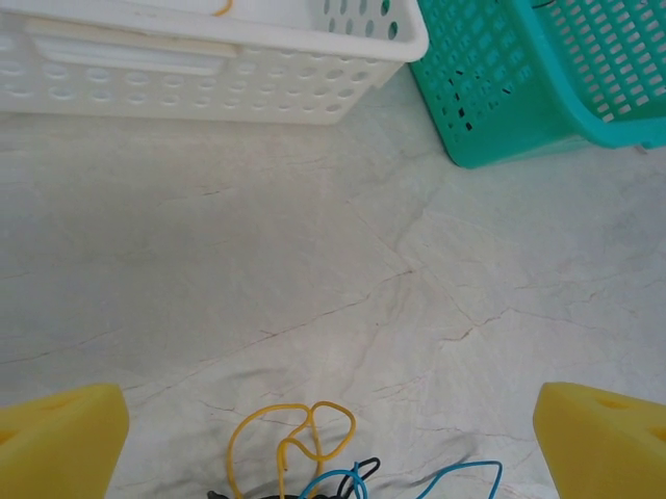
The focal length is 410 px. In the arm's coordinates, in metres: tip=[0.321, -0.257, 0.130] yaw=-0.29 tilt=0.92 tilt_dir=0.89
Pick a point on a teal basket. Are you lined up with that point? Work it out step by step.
Teal basket: pixel (521, 78)
Spot straight below the gripper: (221, 407)
Gap right in the image ≈ 0.120 m
Gap up in the image ≈ 0.159 m
Image right, in the arm's axes = (cos(yaw), sin(yaw)) = (cos(-0.29), sin(-0.29)) = (0.958, -0.286)
Image up, in the arm's axes = (-sin(yaw), cos(yaw)) = (0.286, 0.958)
Move = gap right × image right + gap up × image up = 0.120 × (0.958, -0.286) + 0.159 × (0.286, 0.958) = (0.160, 0.118) m
Target = tip + move = (0.321, -0.257) + (0.160, 0.118) = (0.481, -0.139) m
Length of the move = √(0.160² + 0.118²) = 0.199 m
Lined up (within 0.02 m)? 0.199 ≥ 0.02, so no
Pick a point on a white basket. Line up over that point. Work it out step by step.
White basket: pixel (278, 61)
Spot straight below the gripper: (221, 407)
Gap right in the image ≈ -0.004 m
Gap up in the image ≈ 0.138 m
Image right, in the arm's axes = (cos(yaw), sin(yaw)) = (cos(-0.29), sin(-0.29)) = (0.958, -0.286)
Image up, in the arm's axes = (-sin(yaw), cos(yaw)) = (0.286, 0.958)
Move = gap right × image right + gap up × image up = -0.004 × (0.958, -0.286) + 0.138 × (0.286, 0.958) = (0.036, 0.133) m
Target = tip + move = (0.321, -0.257) + (0.036, 0.133) = (0.357, -0.124) m
Length of the move = √(0.036² + 0.133²) = 0.138 m
Lined up before the move (within 0.02 m)? 0.138 ≥ 0.02, so no
